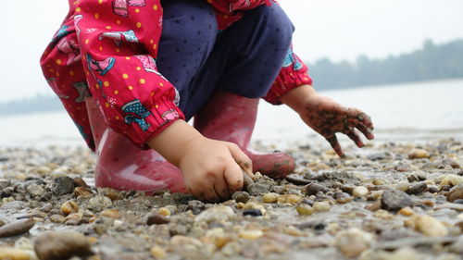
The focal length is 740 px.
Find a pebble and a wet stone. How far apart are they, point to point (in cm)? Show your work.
Pebble: at (216, 215), depth: about 86.1 cm
Wet stone: at (395, 200), depth: about 86.9 cm
Difference in the image plane: about 21.2 cm
Depth difference = 86.9 - 86.1 = 0.8 cm
Total distance = sqrt(difference in the image plane^2 + depth difference^2) = sqrt(21.2^2 + 0.8^2) = 21.2 cm
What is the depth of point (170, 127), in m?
0.969
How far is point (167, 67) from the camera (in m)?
1.099
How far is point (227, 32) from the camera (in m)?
1.247
